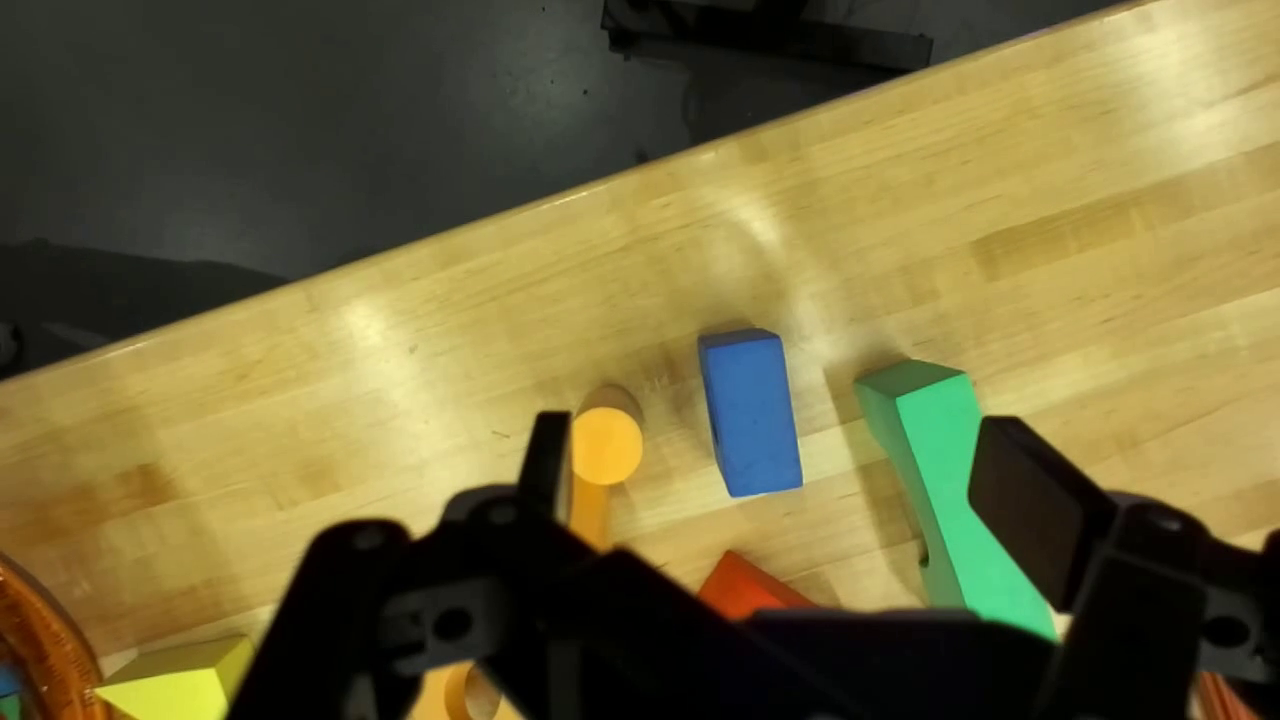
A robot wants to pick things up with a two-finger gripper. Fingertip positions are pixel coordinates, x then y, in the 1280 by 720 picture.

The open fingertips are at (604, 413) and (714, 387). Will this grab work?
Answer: No

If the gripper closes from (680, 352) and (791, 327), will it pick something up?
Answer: Yes

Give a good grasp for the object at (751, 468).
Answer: [[692, 418], [803, 400]]

